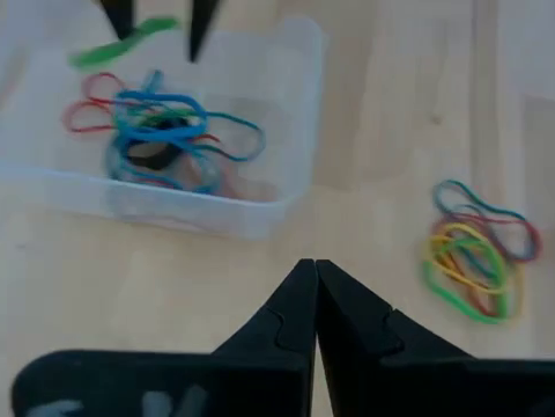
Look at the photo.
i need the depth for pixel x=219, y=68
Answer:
32.2 cm.
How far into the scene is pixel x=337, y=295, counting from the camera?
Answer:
8.2 cm.
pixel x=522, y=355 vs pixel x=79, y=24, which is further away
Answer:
Pixel x=79, y=24.
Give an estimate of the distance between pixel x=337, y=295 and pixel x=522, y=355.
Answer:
23.8 cm.
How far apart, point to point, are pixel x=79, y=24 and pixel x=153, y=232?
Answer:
21.3 cm.
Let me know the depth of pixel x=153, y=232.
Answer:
26.0 cm.
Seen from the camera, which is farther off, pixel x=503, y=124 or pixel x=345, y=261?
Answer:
Pixel x=503, y=124.
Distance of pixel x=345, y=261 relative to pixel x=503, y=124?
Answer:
19.2 cm.
